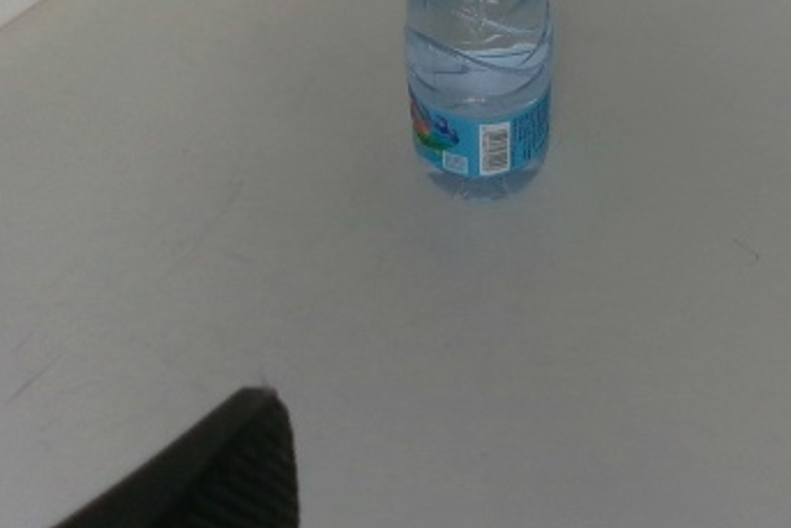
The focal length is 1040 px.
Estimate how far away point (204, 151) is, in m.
0.517
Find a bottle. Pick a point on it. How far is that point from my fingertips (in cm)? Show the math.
Where the fingertips would meet: pixel (603, 456), depth: about 11.9 cm
Bottle: pixel (478, 33), depth: about 40.8 cm
Ahead = object depth - fingertip depth = 40.8 - 11.9 = 28.9 cm
Right of the fingertips: about -3.3 cm
Down from the fingertips: about -8.8 cm
Distance = sqrt(ahead^2 + right^2 + down^2) = sqrt(28.9^2 + (-3.3)^2 + (-8.8)^2) = 30.4 cm
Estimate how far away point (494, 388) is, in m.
0.442
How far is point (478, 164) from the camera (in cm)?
46.8
